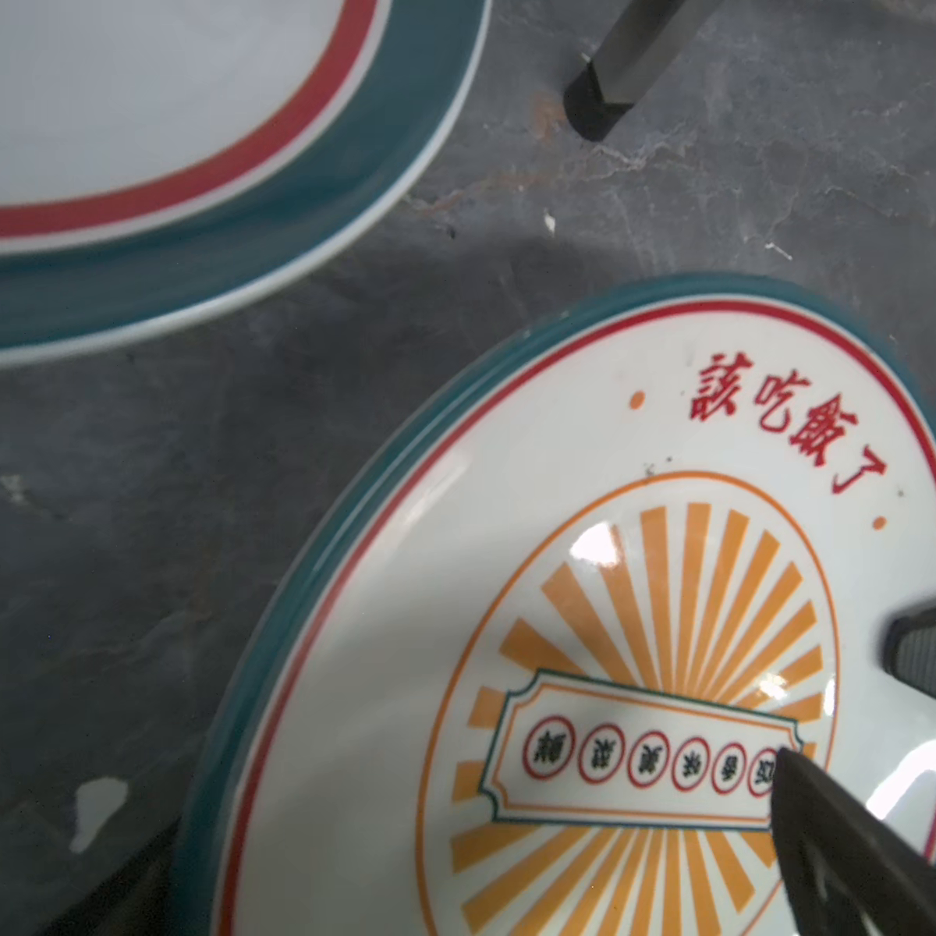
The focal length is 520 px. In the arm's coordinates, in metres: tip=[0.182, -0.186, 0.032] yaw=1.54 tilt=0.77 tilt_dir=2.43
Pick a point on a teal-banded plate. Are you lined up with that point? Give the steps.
Teal-banded plate: pixel (69, 173)
Where the gripper would land if lowered vertically: (505, 763)
Error right in the image ≈ -0.073 m
Error up in the image ≈ 0.094 m
Image right, in the arm's axes = (cos(yaw), sin(yaw)) = (cos(1.54), sin(1.54)) = (0.031, 1.000)
Image up, in the arm's axes = (-sin(yaw), cos(yaw)) = (-1.000, 0.031)
Move = error right * image right + error up * image up = -0.073 * (0.031, 1.000) + 0.094 * (-1.000, 0.031) = (-0.096, -0.070) m
Goal = tip + move = (0.182, -0.186) + (-0.096, -0.070) = (0.086, -0.256) m
Distance to move = sqrt((-0.096)^2 + (-0.070)^2) = 0.119 m
Lined up (within 0.02 m)? 0.119 >= 0.02, so no
